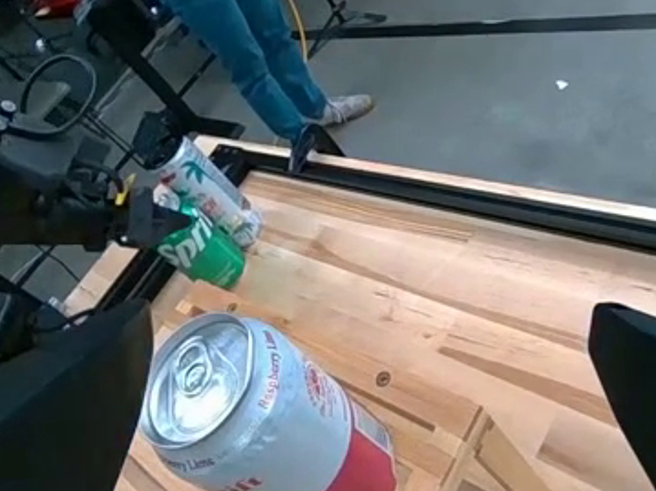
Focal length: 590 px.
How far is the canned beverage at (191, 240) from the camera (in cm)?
67.1
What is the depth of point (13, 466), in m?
0.065
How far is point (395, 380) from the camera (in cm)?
32.1
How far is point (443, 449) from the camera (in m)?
0.287
